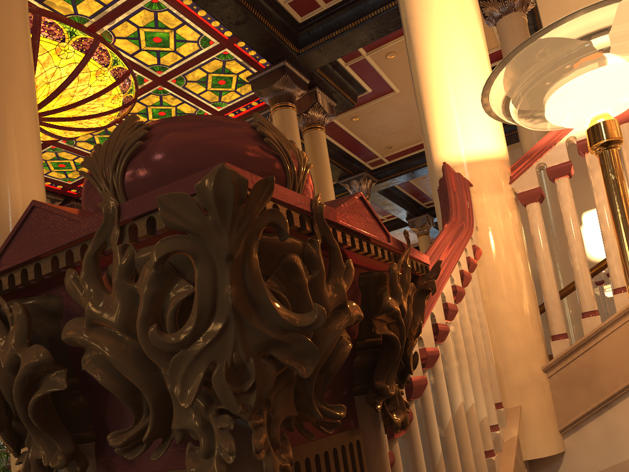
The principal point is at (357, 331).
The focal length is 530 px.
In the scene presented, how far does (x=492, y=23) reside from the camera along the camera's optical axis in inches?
265

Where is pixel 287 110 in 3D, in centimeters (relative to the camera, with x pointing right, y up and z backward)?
(-101, 310, -749)

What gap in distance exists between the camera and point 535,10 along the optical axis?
7.29 metres

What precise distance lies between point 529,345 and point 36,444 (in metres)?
1.87

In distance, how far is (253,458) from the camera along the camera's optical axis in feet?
1.61

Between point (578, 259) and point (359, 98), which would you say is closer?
point (578, 259)

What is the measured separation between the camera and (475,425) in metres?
1.67

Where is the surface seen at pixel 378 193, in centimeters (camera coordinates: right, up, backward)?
(47, 334, -1295)

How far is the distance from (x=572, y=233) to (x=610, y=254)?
17 centimetres

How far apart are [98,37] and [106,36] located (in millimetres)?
162

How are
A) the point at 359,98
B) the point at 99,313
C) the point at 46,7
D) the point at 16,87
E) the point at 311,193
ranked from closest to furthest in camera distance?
the point at 99,313 → the point at 311,193 → the point at 16,87 → the point at 46,7 → the point at 359,98

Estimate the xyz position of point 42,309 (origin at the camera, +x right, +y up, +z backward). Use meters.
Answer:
(-0.32, 0.02, -0.54)

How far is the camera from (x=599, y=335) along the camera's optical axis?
207 centimetres

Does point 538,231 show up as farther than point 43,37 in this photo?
No

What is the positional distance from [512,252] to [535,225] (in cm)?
16

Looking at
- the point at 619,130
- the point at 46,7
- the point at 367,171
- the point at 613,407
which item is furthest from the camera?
the point at 367,171

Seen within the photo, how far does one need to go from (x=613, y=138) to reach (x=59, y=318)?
1.36m

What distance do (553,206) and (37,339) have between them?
6310 millimetres

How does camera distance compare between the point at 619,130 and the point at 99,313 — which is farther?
the point at 619,130

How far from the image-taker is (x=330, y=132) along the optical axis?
10201 mm

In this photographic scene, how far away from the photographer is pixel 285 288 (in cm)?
49

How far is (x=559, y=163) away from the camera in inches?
85.0

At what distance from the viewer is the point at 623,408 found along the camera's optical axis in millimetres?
2060
